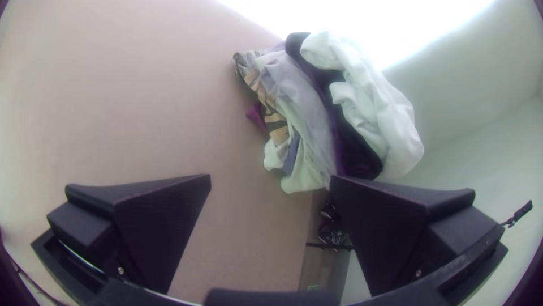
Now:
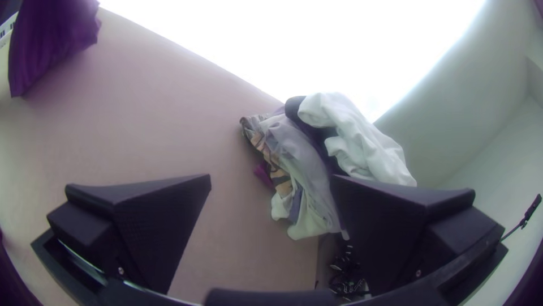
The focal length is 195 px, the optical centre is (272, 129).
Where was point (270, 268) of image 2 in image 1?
[260, 225]
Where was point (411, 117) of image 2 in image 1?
[418, 74]
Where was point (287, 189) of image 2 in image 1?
[283, 136]
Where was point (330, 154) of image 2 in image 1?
[335, 102]
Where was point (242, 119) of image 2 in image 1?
[236, 54]
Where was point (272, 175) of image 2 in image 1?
[267, 119]
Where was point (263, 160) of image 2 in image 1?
[258, 101]
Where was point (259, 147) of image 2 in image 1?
[253, 87]
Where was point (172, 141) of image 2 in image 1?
[155, 83]
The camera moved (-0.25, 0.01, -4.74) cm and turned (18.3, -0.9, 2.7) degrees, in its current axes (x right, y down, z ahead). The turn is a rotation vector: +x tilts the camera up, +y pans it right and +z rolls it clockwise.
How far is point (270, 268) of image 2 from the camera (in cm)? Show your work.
In image 1: (260, 225)
Lens distortion: too large to triangulate
Depth by eye ≈ 27.8 cm
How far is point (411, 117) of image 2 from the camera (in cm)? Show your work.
In image 1: (418, 74)
Lens distortion: too large to triangulate
Depth by eye ≈ 73.3 cm
